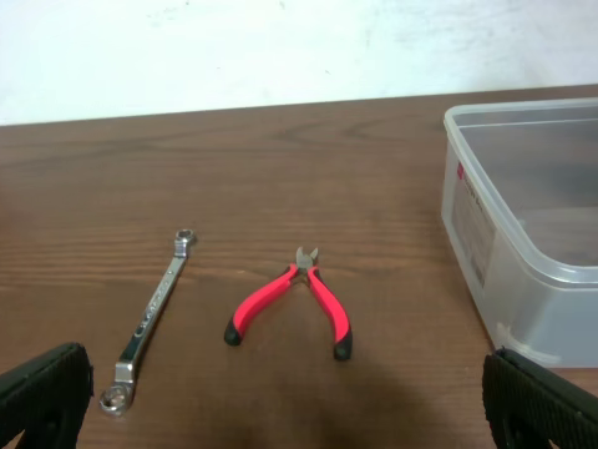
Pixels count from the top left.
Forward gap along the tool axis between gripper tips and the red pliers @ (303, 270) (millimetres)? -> About 208 millimetres along the axis.
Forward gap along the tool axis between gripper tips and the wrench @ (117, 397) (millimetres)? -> About 110 millimetres along the axis.
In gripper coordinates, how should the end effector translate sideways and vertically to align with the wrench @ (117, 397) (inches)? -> In the gripper's frame, pointing the fingers straight at the wrench @ (117, 397) calls for a shift of 4 inches left and 5 inches down.
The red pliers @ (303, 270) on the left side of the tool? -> No.
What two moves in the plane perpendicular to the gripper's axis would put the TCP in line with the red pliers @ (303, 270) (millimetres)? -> It's 13 millimetres right and 105 millimetres down in the gripper's frame.
